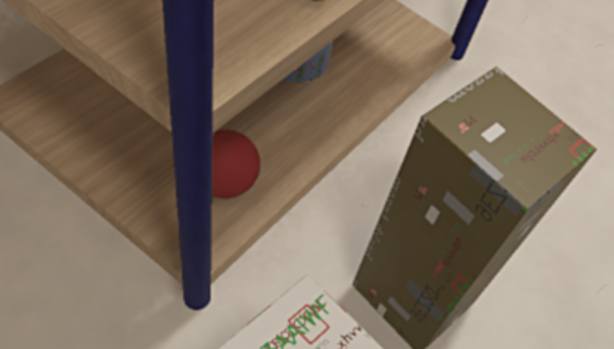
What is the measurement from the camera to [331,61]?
0.630 metres

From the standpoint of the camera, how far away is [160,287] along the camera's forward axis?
0.495 metres

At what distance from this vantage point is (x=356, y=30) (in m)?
0.660

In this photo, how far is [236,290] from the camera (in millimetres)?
501

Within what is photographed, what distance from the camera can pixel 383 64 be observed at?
0.637 m

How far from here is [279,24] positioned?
38.0cm

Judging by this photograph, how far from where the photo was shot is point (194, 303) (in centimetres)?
47.8

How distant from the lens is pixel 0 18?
63.0 cm

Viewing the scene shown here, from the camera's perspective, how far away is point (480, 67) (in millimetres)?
679
